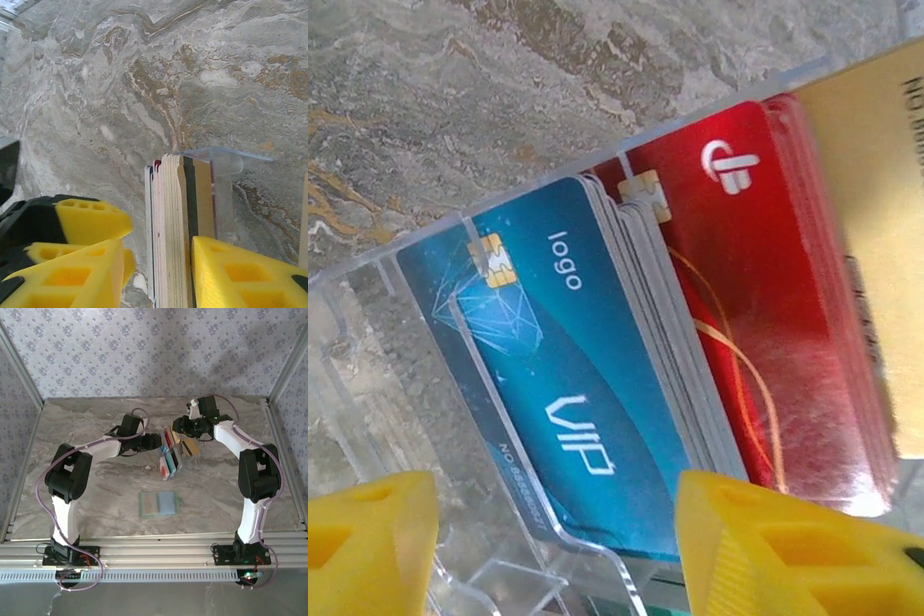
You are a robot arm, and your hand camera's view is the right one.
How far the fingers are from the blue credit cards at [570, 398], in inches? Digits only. 0.9
